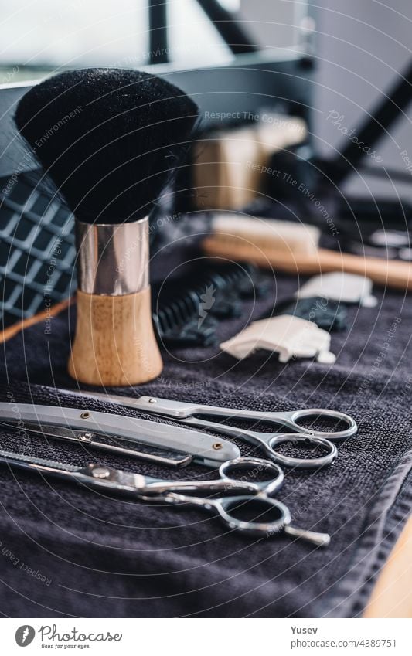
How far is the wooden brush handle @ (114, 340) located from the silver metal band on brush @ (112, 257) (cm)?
4.2
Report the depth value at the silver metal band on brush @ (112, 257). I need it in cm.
53.8
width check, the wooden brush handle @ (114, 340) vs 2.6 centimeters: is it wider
Yep.
